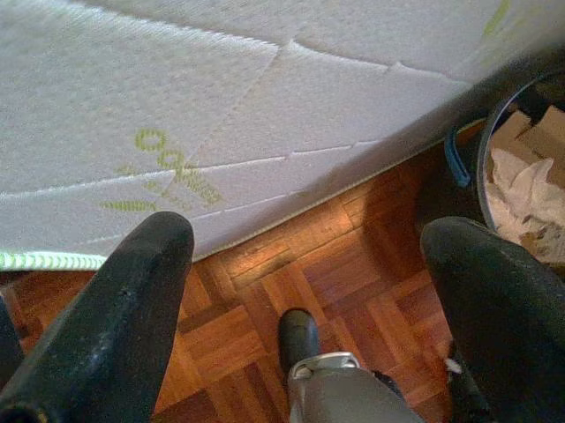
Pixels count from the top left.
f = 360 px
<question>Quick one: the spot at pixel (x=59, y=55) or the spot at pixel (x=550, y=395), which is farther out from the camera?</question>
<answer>spot at pixel (x=59, y=55)</answer>
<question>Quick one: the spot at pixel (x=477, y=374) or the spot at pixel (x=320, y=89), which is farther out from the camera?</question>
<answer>spot at pixel (x=320, y=89)</answer>
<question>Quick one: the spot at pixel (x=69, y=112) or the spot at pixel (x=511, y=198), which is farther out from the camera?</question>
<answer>spot at pixel (x=511, y=198)</answer>
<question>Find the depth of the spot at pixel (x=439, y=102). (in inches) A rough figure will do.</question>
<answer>15</answer>
